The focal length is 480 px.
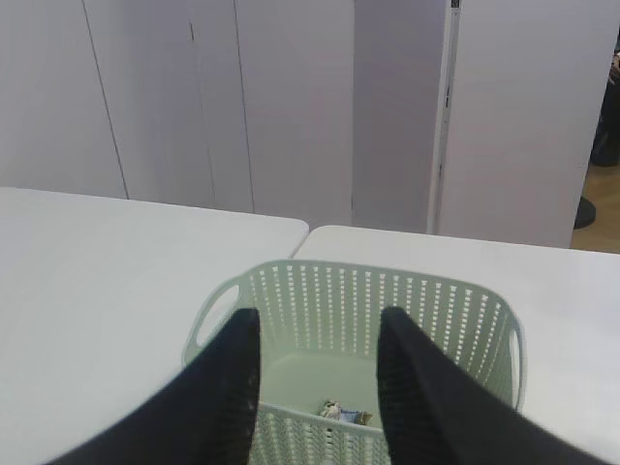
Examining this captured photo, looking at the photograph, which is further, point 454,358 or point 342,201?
point 342,201

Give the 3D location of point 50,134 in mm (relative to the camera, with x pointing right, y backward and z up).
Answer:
(-515, -954, 164)

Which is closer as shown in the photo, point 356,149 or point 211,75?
point 211,75

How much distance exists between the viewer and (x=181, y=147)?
4.613 feet

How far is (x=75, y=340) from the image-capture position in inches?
18.23

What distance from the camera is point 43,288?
0.55 meters

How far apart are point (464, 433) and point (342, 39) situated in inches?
61.77

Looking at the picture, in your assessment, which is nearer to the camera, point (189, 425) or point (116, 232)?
point (189, 425)

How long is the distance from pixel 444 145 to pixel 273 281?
1.05 meters

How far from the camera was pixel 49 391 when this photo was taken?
40.6 cm

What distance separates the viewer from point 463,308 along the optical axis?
369 mm

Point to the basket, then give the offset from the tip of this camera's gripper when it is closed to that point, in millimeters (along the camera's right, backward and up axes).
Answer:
[368, 291], offset (47, -279, -31)

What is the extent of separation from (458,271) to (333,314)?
194mm

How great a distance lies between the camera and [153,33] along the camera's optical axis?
1.23 m

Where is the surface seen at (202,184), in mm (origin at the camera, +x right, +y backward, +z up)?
(-348, -1543, 104)

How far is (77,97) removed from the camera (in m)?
1.01

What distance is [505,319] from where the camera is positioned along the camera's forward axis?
33.6 centimetres

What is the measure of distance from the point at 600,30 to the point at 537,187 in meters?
0.41
